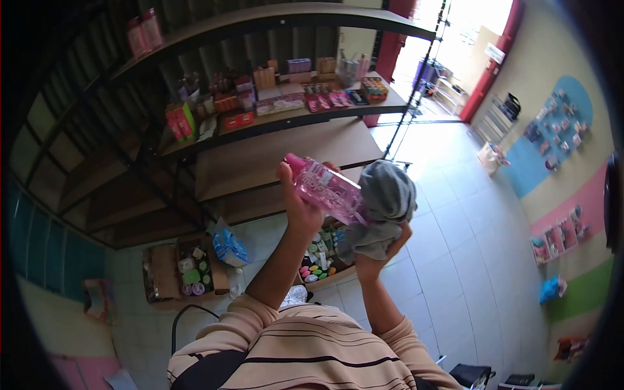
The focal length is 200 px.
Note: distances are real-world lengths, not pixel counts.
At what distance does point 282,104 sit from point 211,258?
0.972m

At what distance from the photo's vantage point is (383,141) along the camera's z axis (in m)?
1.977

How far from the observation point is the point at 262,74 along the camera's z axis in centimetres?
76.3

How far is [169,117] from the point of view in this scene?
565 millimetres

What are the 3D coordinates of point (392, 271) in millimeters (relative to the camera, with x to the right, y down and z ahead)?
(536, 472, 1218)

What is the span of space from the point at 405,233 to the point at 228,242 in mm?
1006

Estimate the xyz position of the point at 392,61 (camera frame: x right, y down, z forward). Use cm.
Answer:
(62.6, -111.7, 121.3)

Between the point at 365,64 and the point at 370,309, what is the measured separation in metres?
1.058

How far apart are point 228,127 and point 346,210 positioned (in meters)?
0.646

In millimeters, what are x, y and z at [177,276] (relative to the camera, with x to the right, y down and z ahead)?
(-846, 464, 975)

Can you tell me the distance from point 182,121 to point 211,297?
90.6 centimetres

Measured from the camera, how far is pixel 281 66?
1153 mm

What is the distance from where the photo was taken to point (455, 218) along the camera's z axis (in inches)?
59.18

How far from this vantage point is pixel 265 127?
1495mm

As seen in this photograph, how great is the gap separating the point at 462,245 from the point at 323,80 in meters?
1.656

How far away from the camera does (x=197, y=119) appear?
2.292ft

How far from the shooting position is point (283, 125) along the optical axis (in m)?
1.531

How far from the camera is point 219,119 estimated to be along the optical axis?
2.405 feet
